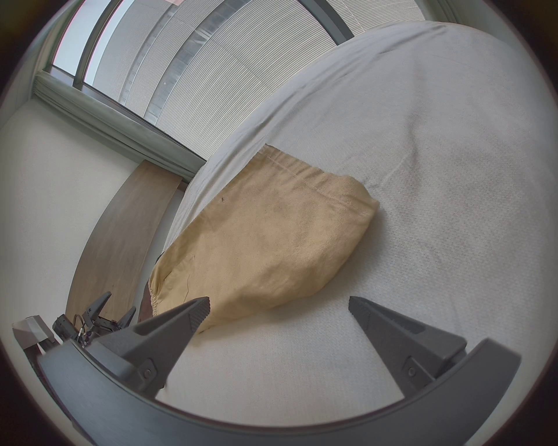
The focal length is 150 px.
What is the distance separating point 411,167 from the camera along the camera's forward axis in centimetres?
8.8

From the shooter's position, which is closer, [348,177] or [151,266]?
[348,177]

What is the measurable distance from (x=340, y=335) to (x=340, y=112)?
0.853 ft

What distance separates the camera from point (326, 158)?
0.525 ft

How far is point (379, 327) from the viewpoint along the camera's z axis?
56 millimetres

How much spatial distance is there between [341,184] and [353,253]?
5.3 cm

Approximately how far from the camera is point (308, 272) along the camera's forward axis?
97mm

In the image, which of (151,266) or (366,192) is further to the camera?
(151,266)

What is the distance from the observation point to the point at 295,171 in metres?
0.179

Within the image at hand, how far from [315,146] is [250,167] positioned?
12.7 centimetres

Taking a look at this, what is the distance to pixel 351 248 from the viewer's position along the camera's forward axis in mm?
93

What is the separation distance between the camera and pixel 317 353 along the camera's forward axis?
3.33 inches

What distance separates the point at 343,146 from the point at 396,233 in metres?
0.113

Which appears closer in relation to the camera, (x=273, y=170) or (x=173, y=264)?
(x=273, y=170)

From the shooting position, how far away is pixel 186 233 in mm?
300

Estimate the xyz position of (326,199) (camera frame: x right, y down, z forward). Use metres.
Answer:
(0.039, -0.019, 0.120)

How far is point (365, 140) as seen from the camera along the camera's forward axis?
13.0 centimetres

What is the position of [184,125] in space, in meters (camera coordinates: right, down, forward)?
(-0.811, -0.845, 1.031)

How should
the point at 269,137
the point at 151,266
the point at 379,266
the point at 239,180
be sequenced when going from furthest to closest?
the point at 151,266
the point at 269,137
the point at 239,180
the point at 379,266

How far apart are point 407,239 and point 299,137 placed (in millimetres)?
216

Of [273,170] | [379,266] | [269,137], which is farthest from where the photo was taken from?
[269,137]

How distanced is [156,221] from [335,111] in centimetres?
117.9

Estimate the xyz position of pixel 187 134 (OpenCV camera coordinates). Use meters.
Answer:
(-0.785, -0.761, 1.056)
